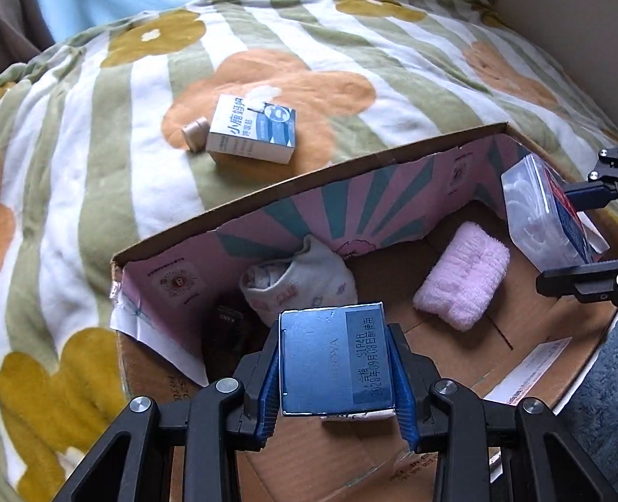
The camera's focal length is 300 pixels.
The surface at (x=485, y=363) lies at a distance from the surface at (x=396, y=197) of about 14.5 centimeters.
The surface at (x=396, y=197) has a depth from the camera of 20.3 centimeters.
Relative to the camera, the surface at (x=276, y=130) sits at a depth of 27.8 centimeters.
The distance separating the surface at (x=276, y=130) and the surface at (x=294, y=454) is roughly 27.8 centimeters.
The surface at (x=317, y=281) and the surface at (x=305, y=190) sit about 5.6 centimeters from each other.
